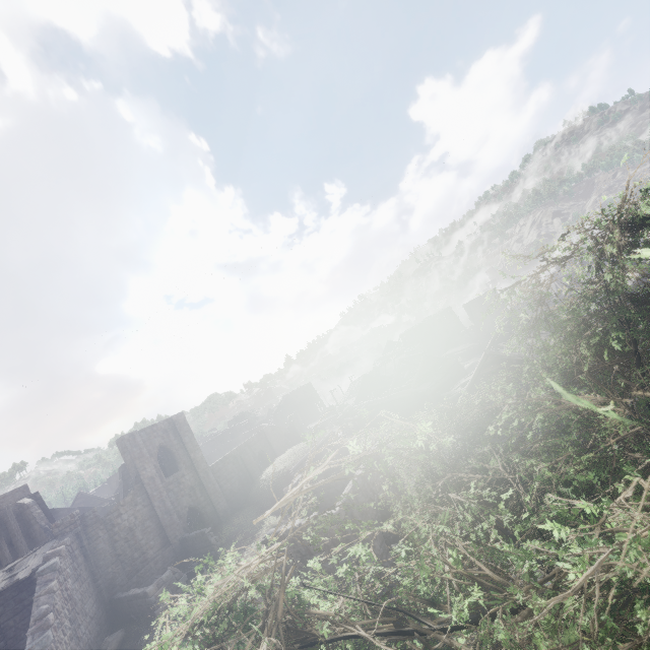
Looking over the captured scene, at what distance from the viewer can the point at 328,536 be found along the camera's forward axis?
40.7 ft

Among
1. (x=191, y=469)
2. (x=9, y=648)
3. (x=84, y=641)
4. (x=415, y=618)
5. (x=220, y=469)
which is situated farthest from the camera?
(x=220, y=469)

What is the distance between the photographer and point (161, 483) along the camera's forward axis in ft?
90.8

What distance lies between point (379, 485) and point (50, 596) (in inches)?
688

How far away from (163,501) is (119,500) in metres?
15.6

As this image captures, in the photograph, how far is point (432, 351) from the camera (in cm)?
6969

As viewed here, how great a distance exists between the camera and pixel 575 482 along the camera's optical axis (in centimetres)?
252

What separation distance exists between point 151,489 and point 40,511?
31.6ft

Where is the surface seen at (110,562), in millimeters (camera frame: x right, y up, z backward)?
(-14850, -16395, -22469)

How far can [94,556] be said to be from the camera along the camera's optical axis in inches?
867

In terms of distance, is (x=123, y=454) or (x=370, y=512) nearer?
(x=370, y=512)

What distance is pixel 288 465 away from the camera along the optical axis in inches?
1172

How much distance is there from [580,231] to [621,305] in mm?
1117

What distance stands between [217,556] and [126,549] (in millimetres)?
6823

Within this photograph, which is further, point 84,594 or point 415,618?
point 84,594

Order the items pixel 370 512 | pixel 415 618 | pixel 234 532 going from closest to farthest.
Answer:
pixel 415 618, pixel 370 512, pixel 234 532

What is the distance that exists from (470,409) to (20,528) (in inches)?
1511

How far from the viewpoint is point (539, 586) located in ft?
3.46

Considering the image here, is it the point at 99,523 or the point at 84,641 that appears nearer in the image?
the point at 84,641

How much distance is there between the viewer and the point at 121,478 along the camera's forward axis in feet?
113

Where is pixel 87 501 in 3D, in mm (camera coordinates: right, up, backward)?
(-35071, -26059, -48062)

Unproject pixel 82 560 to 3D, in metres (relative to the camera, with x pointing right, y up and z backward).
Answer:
(-15.64, -15.18, -20.98)

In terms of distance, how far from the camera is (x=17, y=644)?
19328 millimetres
